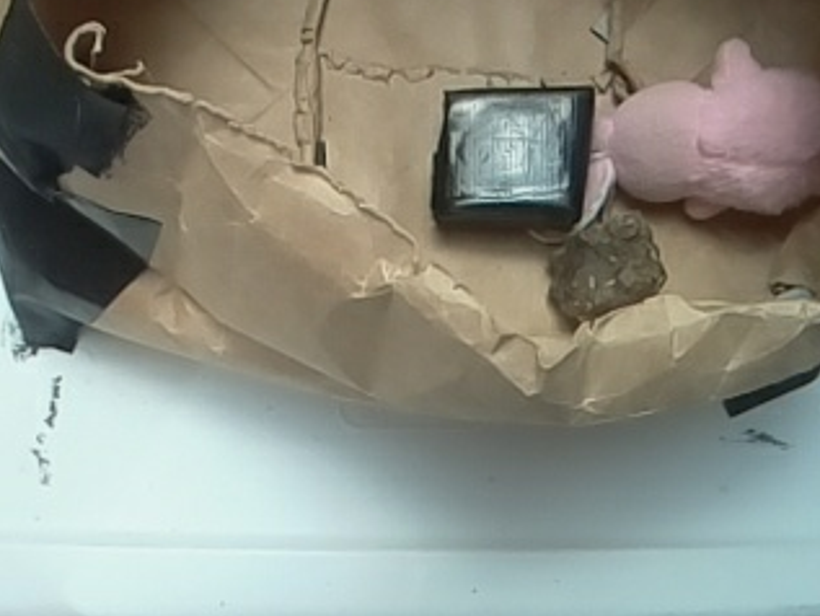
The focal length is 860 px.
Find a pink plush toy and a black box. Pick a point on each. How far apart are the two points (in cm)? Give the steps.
Pink plush toy: at (728, 138), depth ~ 25.2 cm
Black box: at (508, 151), depth ~ 26.8 cm
Difference across the image ~ 6.3 cm
Depth difference = 26.8 - 25.2 = 1.6 cm
Distance = sqrt(difference across the image**2 + depth difference**2) = sqrt(6.3**2 + 1.6**2) = 6.5 cm
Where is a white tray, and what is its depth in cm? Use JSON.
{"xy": [278, 495], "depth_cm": 29.2}
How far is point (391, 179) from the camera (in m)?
0.29
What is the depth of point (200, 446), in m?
0.30
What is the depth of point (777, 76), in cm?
25.2
